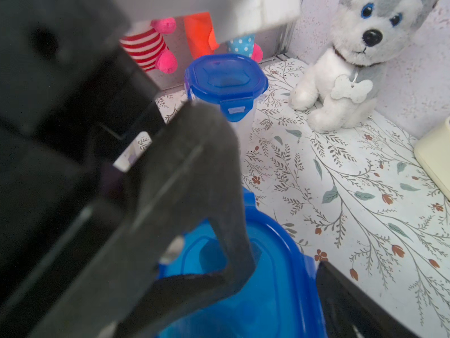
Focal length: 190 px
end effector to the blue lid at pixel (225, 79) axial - 14.8 centimeters.
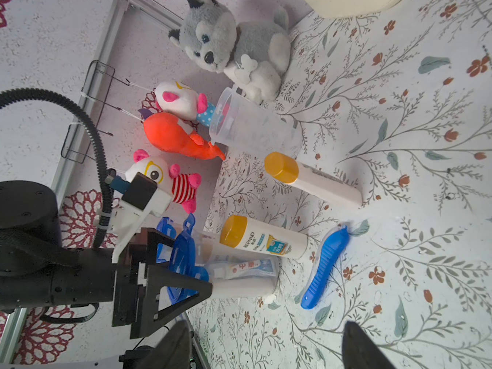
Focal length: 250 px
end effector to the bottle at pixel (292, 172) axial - 15.5 centimeters.
